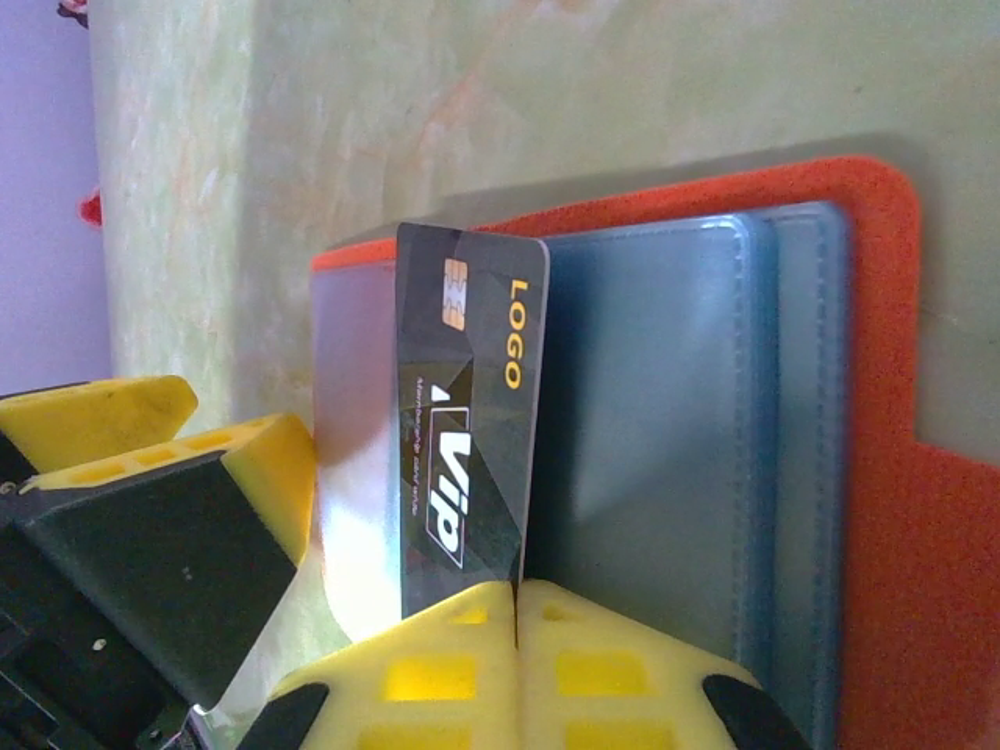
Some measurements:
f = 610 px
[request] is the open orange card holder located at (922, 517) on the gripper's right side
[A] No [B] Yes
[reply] [B]
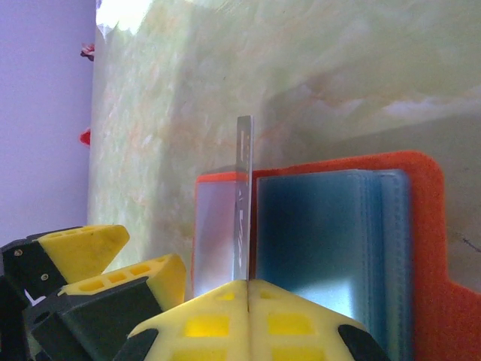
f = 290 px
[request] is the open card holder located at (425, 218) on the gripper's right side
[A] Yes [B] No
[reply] [A]
